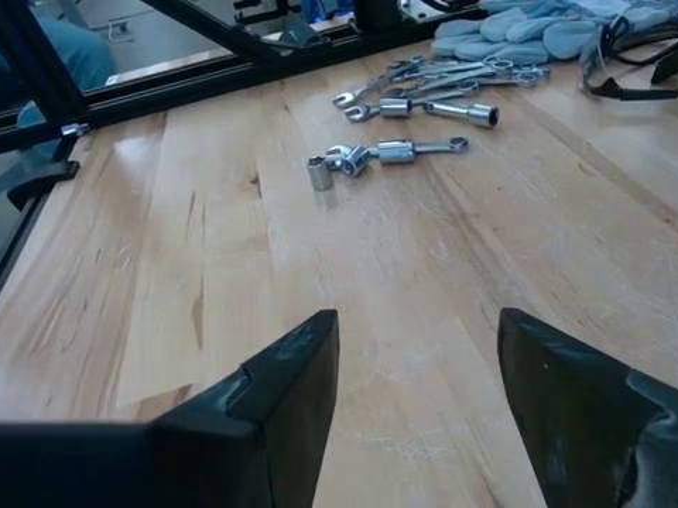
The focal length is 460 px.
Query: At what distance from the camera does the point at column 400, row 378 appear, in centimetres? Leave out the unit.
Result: 21.0
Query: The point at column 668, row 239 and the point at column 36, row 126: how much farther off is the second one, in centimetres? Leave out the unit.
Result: 27.3
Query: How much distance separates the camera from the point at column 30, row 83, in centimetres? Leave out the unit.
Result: 48.4
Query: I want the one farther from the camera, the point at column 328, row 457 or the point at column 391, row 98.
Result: point at column 391, row 98
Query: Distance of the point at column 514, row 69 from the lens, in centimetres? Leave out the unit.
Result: 41.0
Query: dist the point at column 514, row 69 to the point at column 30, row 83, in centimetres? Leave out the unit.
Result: 47.5
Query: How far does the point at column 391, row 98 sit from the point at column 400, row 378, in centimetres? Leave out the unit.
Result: 29.5
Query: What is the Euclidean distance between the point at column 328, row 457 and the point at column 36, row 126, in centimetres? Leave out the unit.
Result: 49.5
